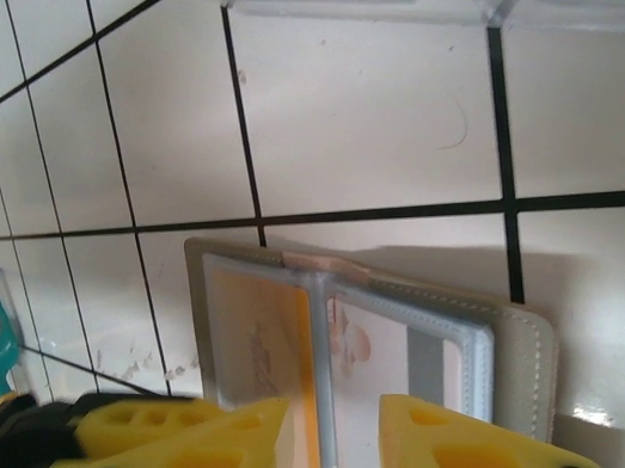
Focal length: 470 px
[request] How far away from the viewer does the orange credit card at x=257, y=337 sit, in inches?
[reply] Looks like 7.5in.
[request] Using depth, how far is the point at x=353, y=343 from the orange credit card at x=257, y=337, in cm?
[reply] Somewhere around 5.0cm.
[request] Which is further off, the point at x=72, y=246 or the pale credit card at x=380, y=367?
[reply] The point at x=72, y=246 is further.
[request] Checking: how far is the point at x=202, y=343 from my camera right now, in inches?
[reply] It's roughly 9.3in from the lens.
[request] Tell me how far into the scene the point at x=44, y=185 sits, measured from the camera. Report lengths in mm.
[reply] 325mm from the camera.
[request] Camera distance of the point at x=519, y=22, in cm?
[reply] Somewhere near 11.5cm.
